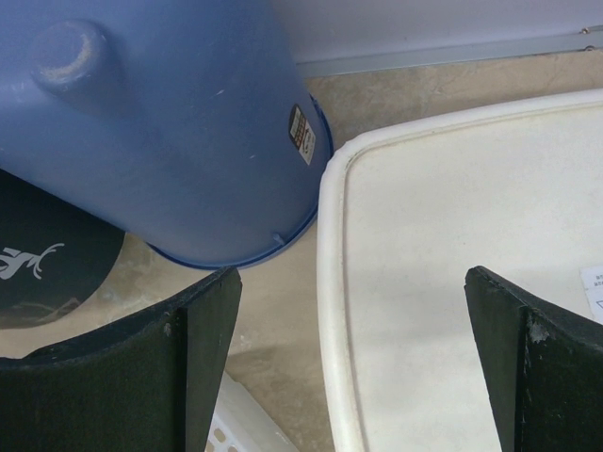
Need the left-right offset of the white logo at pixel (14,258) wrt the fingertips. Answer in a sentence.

The horizontal offset in the image from the tool tip to the white logo at pixel (14,258) is 27.6 cm to the left.

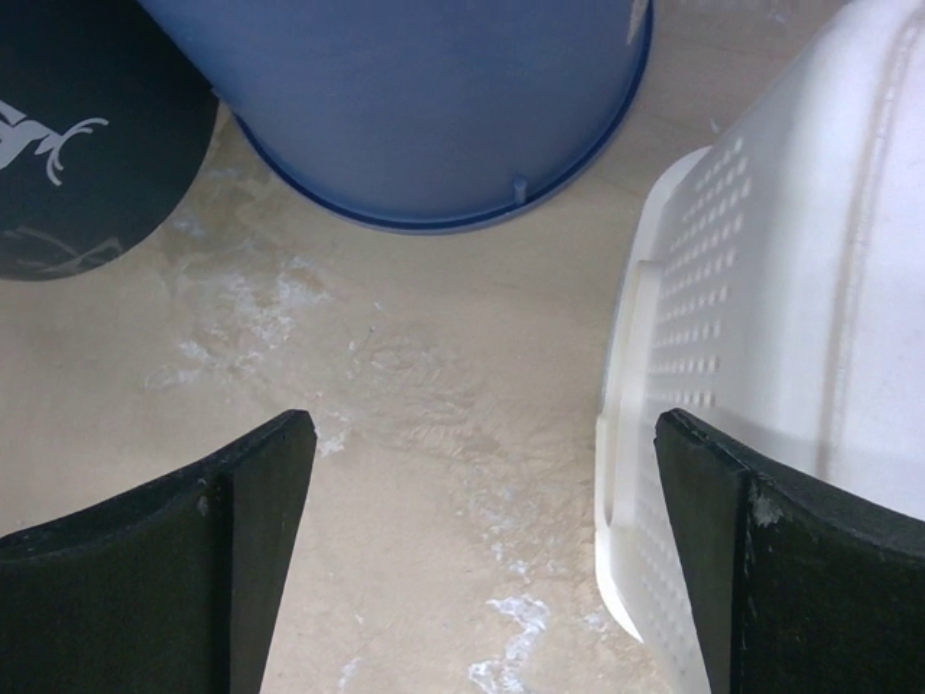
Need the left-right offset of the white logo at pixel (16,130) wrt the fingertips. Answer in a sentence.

The horizontal offset in the image from the tool tip to the white logo at pixel (16,130) is 18.7 cm to the left.

